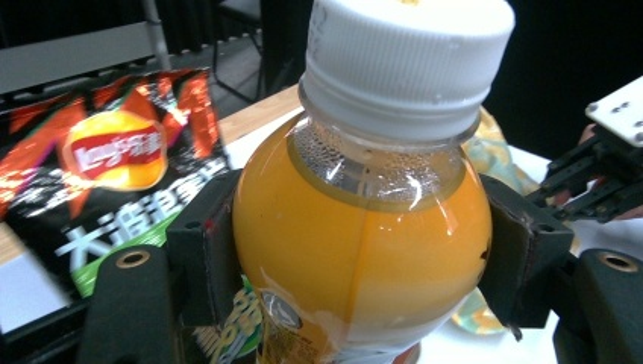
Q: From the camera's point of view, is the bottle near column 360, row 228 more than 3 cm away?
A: Yes
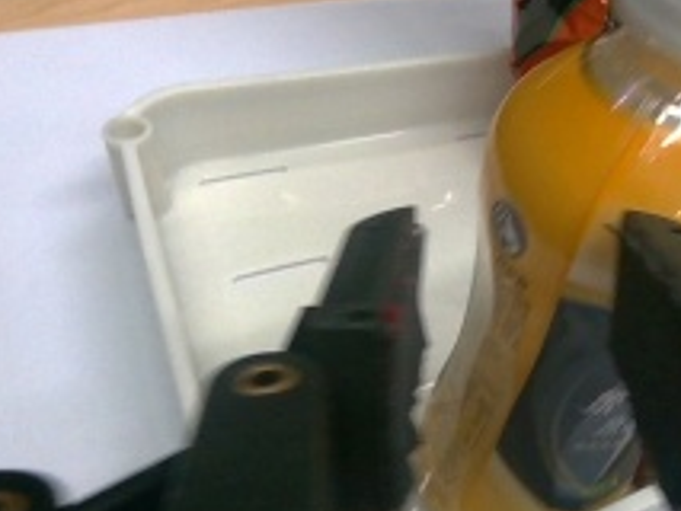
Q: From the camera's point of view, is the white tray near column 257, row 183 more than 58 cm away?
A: No
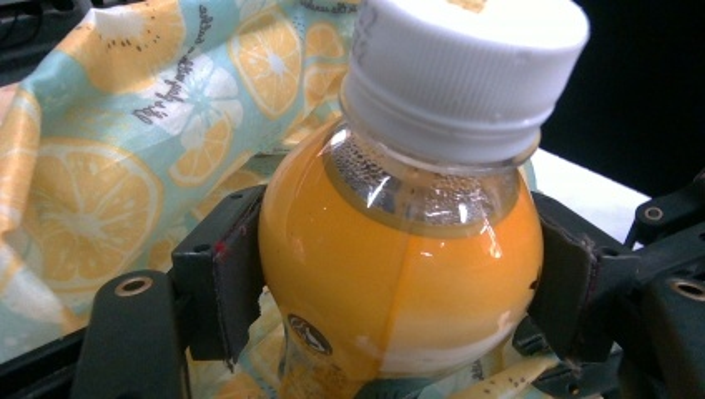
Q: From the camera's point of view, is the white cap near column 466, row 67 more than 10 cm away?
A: No
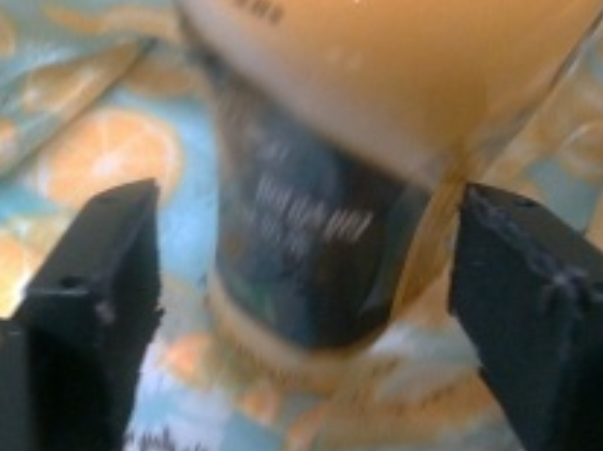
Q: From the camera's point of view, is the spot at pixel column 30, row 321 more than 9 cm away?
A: No
